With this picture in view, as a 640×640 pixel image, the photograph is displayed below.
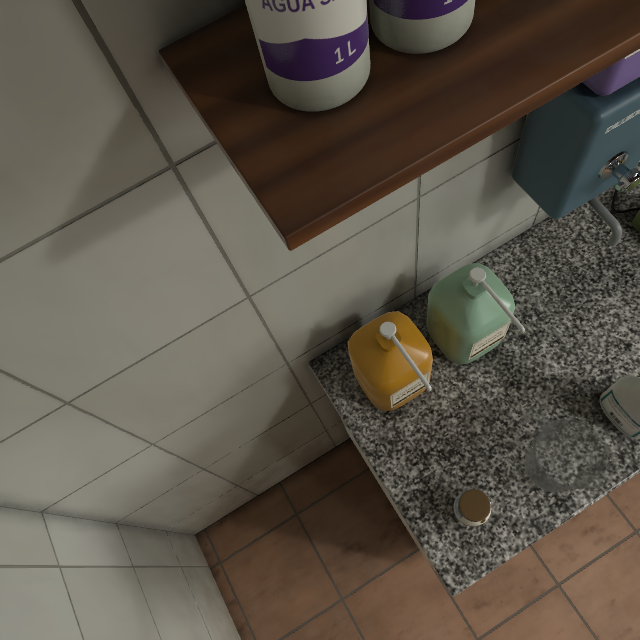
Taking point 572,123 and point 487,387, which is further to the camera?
point 487,387

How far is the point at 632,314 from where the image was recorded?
1201 millimetres

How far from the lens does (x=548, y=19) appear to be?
449 mm

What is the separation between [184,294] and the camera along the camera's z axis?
814 millimetres

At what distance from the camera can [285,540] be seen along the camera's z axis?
6.396 feet

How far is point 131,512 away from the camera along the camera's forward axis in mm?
1453

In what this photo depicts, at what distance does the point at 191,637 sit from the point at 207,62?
149.2 cm

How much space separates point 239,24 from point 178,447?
0.979 meters

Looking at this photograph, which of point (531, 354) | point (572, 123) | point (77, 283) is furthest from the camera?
point (531, 354)

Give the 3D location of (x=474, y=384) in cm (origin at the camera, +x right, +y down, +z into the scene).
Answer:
(32.8, 13.7, 118.8)

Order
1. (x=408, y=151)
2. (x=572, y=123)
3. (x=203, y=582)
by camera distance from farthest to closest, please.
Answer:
(x=203, y=582) > (x=572, y=123) > (x=408, y=151)

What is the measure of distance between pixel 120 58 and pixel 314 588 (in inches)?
70.65

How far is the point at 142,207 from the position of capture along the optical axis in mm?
639

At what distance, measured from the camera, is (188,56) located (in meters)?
0.490

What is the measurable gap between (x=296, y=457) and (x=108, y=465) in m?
0.831

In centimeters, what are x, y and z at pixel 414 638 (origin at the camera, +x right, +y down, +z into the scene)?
(30.0, 101.1, 177.8)

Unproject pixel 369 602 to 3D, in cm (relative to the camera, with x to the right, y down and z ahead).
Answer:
(16.2, 92.6, 183.7)

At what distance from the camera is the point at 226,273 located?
0.828 meters

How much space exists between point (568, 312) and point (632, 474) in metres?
0.350

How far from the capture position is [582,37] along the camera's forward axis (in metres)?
0.437

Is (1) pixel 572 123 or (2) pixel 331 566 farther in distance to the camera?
(2) pixel 331 566

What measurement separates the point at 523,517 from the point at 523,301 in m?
0.459

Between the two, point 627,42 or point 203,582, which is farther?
point 203,582
